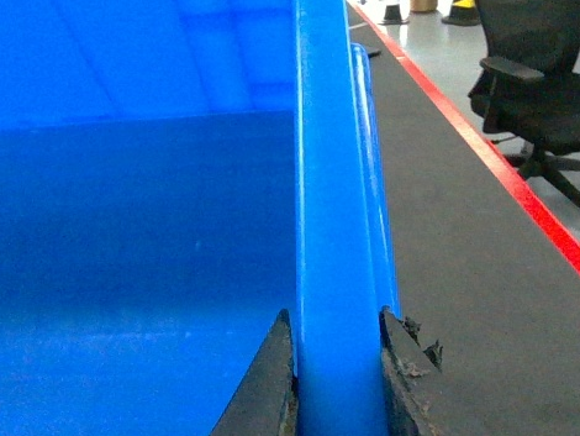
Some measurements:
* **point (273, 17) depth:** 10.2 inches.
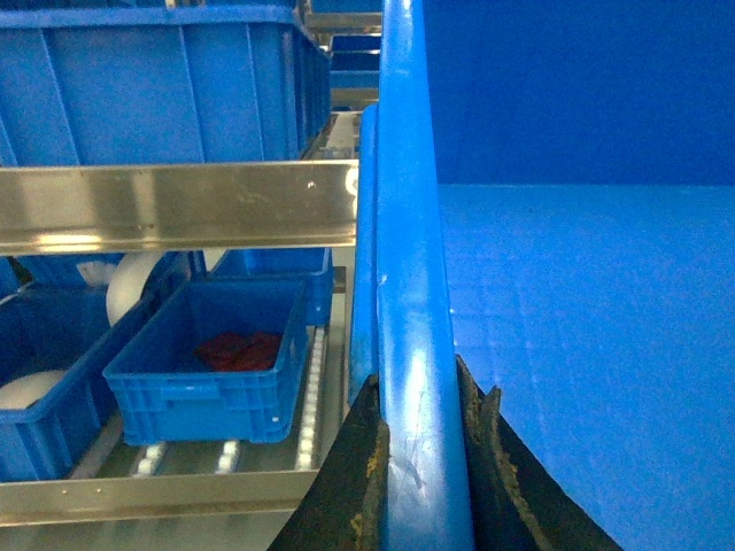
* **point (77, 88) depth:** 18.1 inches.
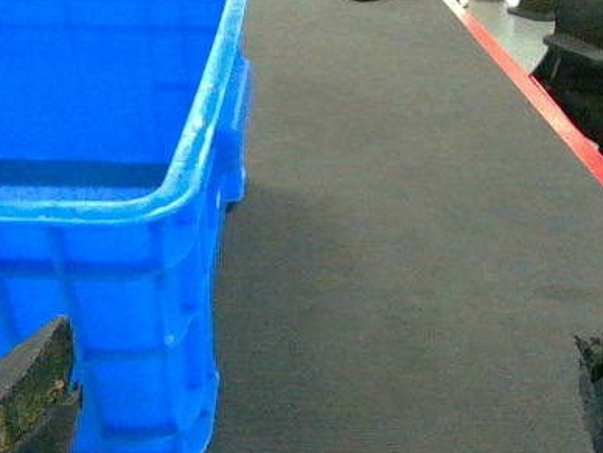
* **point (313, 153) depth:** 25.2 inches.
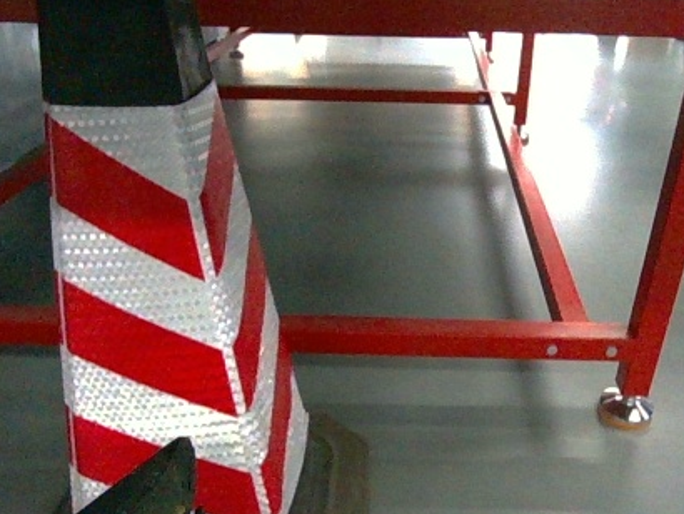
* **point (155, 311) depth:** 21.8 inches.
